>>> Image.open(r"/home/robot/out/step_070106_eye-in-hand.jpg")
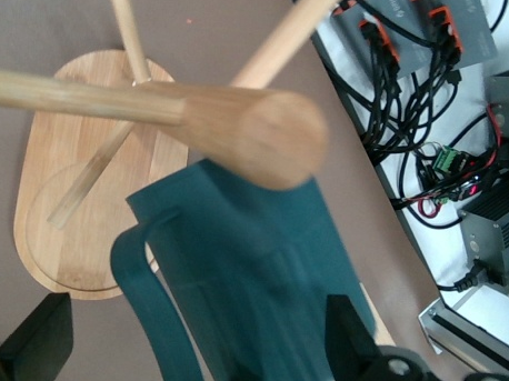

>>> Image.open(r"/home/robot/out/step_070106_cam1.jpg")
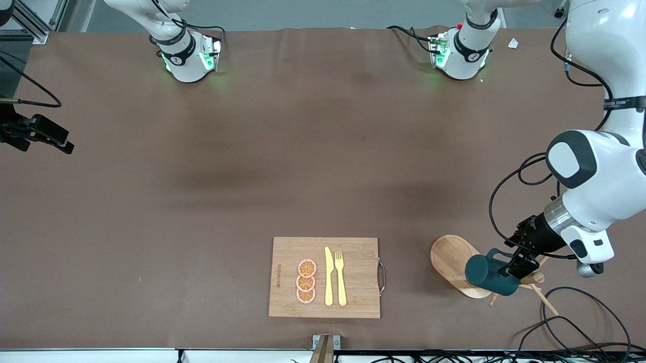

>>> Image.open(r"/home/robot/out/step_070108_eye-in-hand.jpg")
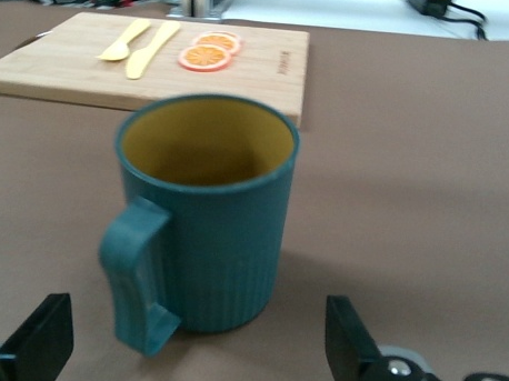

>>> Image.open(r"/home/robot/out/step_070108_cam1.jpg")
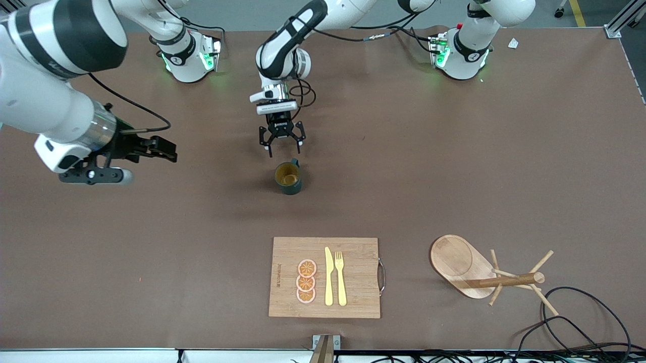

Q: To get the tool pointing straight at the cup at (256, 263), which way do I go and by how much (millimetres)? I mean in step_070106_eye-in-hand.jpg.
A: right 21 mm, up 25 mm
